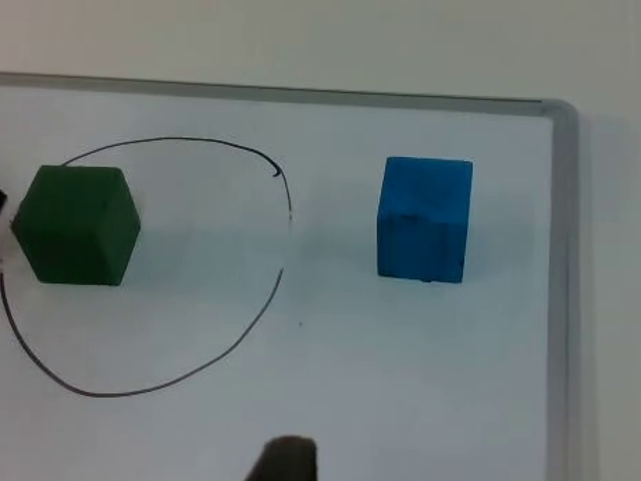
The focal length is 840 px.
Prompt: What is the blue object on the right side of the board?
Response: It is a blue cube-shaped block.

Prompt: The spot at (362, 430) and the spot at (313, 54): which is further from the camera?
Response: The spot at (313, 54).

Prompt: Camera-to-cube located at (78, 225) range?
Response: Around 46.0 centimetres.

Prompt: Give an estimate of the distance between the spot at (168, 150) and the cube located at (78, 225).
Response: Around 12.9 centimetres.

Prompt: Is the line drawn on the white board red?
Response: No, it's black.

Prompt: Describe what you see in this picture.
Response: A green block and a blue block are on a white board with a grey frame, where a black, partly broken loop has been drawn around the left side.

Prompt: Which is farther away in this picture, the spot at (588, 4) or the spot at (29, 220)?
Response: The spot at (588, 4).

